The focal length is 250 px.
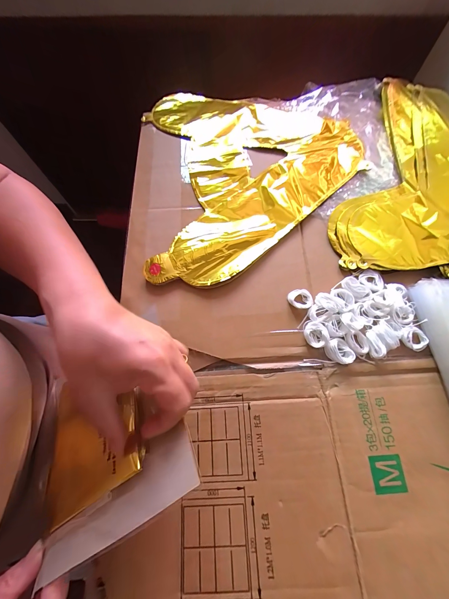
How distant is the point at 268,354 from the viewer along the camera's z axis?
29.9 centimetres

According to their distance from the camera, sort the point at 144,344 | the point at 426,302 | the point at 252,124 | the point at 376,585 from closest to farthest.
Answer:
the point at 144,344 < the point at 376,585 < the point at 426,302 < the point at 252,124

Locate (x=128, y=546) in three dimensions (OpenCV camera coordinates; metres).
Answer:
(-0.094, 0.241, 0.242)

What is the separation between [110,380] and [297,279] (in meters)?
0.252

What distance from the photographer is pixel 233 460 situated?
262 mm

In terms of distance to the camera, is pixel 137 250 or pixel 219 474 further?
pixel 137 250

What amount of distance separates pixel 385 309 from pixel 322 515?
232mm

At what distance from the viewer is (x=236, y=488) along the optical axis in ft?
0.830

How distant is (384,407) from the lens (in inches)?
10.89

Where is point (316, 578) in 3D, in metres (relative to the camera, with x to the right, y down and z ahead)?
(0.084, 0.254, 0.226)

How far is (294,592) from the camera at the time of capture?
0.223m

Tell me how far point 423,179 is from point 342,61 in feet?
2.104

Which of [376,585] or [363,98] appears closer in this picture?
[376,585]

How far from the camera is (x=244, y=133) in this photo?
44.0 centimetres

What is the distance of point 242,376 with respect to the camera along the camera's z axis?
0.292 m

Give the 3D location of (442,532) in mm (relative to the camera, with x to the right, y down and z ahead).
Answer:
(207, 221, 236)

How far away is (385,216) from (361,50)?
72.2 centimetres

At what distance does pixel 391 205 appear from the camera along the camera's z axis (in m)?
0.372

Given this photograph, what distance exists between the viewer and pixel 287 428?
10.60 inches

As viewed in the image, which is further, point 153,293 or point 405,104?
point 405,104

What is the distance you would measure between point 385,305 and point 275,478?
234 millimetres

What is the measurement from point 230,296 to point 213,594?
0.290m

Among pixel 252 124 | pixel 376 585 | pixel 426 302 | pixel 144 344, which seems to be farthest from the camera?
pixel 252 124
